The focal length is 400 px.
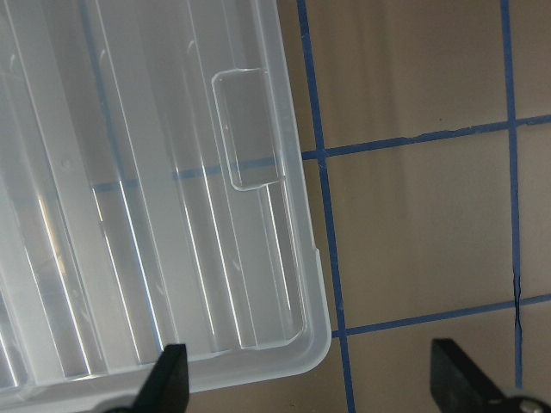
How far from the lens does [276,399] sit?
1.788ft

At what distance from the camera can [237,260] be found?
1.640 ft

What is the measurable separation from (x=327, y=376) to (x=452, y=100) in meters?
0.39

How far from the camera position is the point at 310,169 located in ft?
1.59

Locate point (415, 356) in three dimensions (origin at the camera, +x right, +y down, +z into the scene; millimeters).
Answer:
(187, 204, 543)

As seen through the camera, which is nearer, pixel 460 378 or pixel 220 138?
pixel 460 378

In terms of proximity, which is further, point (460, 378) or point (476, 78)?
point (476, 78)

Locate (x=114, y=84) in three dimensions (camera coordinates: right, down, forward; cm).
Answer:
(-18.3, -13.7, 45.0)

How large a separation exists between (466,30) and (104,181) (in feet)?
1.50

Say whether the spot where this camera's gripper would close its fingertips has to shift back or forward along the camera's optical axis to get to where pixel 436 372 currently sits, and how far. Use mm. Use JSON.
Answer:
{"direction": "back", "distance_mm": 18}

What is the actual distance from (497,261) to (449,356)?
45.5 centimetres

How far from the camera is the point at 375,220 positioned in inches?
19.72

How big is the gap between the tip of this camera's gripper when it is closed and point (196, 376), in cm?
26.3

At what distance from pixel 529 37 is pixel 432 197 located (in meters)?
0.22

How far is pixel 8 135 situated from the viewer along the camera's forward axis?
1.469 feet

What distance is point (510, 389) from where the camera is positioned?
56.2 cm

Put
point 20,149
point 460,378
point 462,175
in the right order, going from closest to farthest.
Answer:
point 460,378, point 20,149, point 462,175

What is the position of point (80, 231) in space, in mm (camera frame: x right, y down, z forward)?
(-235, 29, 478)

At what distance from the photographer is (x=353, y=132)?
18.79 inches

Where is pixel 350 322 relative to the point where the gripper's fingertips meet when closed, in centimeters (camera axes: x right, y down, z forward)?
(8.5, 9.5, 36.7)

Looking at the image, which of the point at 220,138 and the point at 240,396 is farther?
the point at 240,396

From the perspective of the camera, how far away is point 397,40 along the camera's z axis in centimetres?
45.9

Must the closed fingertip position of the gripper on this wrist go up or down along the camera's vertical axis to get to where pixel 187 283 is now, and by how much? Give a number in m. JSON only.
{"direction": "down", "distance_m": 0.039}

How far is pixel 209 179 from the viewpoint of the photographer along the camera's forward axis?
0.48 metres

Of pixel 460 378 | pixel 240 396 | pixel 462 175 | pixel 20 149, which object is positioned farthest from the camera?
pixel 240 396

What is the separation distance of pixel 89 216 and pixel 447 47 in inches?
18.31

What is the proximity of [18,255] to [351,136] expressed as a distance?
41.5cm
